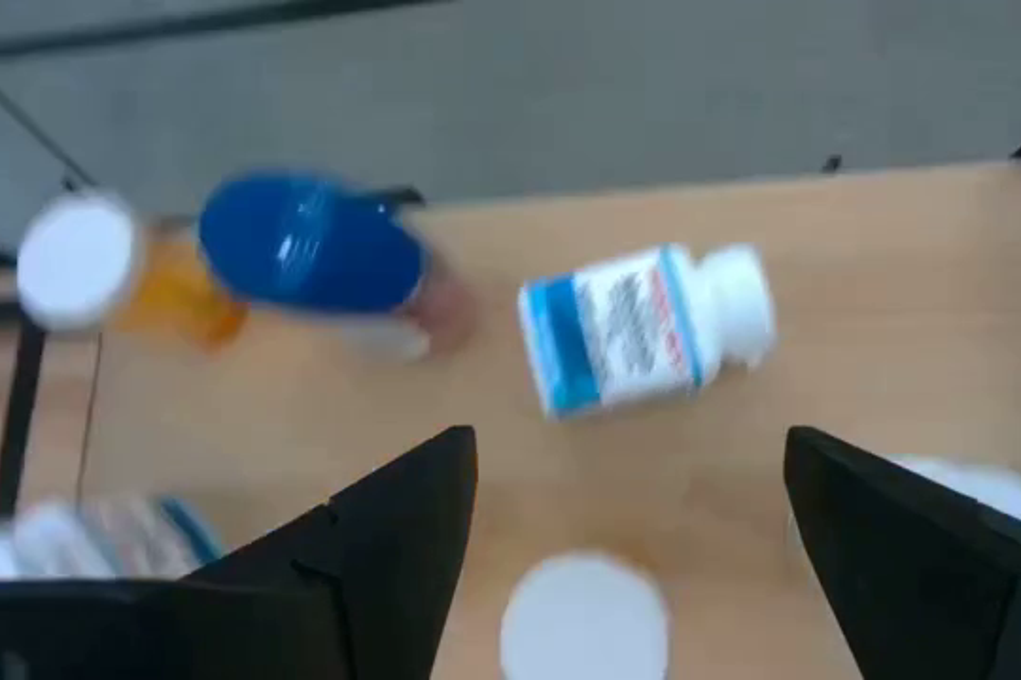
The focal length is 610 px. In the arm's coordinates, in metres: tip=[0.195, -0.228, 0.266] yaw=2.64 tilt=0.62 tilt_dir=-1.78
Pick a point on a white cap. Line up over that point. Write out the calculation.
White cap: pixel (82, 246)
Where the gripper would land: (674, 470)
Error right in the picture ≈ -0.203 m
Error up in the picture ≈ 0.076 m
Picture right, in the arm's axes = (cos(yaw), sin(yaw)) = (cos(2.64), sin(2.64)) = (-0.877, 0.481)
Picture up, in the arm's axes = (-sin(yaw), cos(yaw)) = (-0.481, -0.877)
Move = error right × picture right + error up × picture up = -0.203 × (-0.877, 0.481) + 0.076 × (-0.481, -0.877) = (0.141, -0.164) m
Goal = tip + move = (0.195, -0.228) + (0.141, -0.164) = (0.336, -0.392) m
Distance to move = √(0.141² + (-0.164)²) = 0.216 m
Lined up already (within 0.02 m)? 0.216 ≥ 0.02, so no
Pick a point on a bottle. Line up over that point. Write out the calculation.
Bottle: pixel (636, 322)
Where the gripper would land: (674, 470)
Error right in the picture ≈ -0.010 m
Error up in the picture ≈ 0.048 m
Picture right, in the arm's axes = (cos(yaw), sin(yaw)) = (cos(2.64), sin(2.64)) = (-0.877, 0.481)
Picture up, in the arm's axes = (-sin(yaw), cos(yaw)) = (-0.481, -0.877)
Move = error right × picture right + error up × picture up = -0.010 × (-0.877, 0.481) + 0.048 × (-0.481, -0.877) = (-0.014, -0.047) m
Goal = tip + move = (0.195, -0.228) + (-0.014, -0.047) = (0.181, -0.275) m
Distance to move = √((-0.014)² + (-0.047)²) = 0.049 m
Lined up already (within 0.02 m)? 0.049 ≥ 0.02, so no
